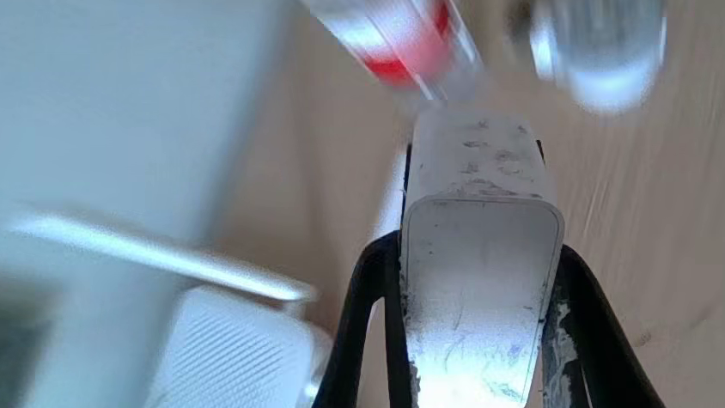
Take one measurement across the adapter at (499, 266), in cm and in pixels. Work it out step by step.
Physical size ≈ 3.1 cm
Opposite edges: (400, 256), (555, 273)
Size in the image = √((555 − 400)² + (273 − 256)²) = 156 px
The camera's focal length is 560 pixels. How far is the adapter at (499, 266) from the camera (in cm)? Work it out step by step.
Distance from the camera = focal length × physical size ÷ size in the image = 560 × 3.1 ÷ 156 = 11.1 cm
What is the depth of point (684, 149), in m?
0.32
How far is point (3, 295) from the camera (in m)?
0.35
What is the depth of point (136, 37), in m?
0.38
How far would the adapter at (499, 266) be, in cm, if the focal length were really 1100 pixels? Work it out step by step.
Distance from the camera = focal length × physical size ÷ size in the image = 1100 × 3.1 ÷ 156 = 21.9 cm
